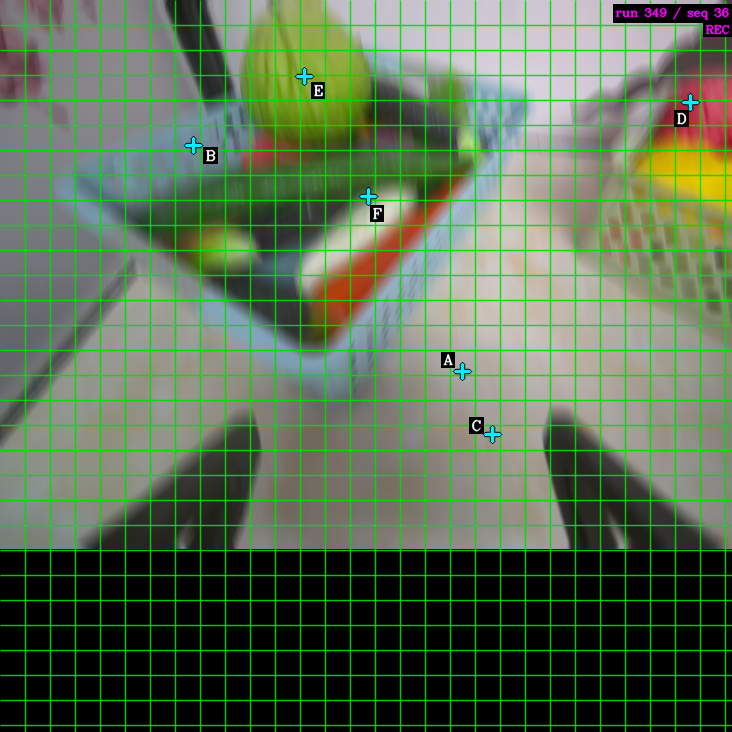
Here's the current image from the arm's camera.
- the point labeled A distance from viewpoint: 197 millimetres
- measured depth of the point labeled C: 173 millimetres
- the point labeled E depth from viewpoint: 212 millimetres
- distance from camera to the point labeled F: 237 millimetres
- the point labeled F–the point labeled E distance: 87 millimetres
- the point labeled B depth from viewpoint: 262 millimetres
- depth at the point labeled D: 228 millimetres
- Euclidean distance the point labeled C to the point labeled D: 310 millimetres
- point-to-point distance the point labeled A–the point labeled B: 264 millimetres
